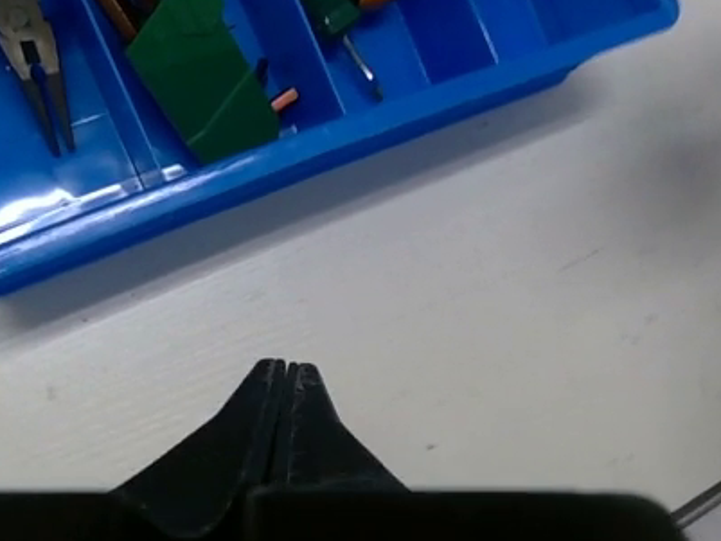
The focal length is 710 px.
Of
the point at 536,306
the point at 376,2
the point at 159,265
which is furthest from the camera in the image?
the point at 536,306

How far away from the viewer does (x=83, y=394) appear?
30.9cm

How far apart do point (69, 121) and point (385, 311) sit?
17.6cm

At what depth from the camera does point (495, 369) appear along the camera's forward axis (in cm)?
38.3

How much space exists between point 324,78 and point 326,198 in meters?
0.073

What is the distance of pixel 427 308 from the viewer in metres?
0.373

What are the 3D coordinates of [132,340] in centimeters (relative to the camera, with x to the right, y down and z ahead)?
(-10.6, 3.2, 31.9)

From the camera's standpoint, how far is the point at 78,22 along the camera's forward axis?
0.295 meters

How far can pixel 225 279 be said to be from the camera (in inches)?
13.29

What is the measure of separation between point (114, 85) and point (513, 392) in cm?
25.2

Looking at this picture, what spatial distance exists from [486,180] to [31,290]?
24.0cm

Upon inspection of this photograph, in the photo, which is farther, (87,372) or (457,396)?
(457,396)

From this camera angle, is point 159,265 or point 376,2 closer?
point 159,265

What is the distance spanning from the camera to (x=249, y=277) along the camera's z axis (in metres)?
0.342

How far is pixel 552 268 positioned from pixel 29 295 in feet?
0.896

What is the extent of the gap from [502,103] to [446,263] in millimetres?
95

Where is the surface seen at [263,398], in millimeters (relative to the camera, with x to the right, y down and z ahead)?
(-16, 21, 117)

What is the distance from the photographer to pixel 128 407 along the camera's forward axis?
315mm

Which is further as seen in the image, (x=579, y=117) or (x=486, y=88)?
(x=579, y=117)

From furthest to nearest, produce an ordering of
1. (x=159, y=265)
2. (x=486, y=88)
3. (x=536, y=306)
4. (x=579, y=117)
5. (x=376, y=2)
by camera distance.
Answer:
(x=579, y=117), (x=536, y=306), (x=376, y=2), (x=159, y=265), (x=486, y=88)

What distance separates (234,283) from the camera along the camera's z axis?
0.339 metres

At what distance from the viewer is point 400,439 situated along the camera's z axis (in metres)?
0.359

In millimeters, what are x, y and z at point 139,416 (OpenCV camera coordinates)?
(-102, 67, 316)
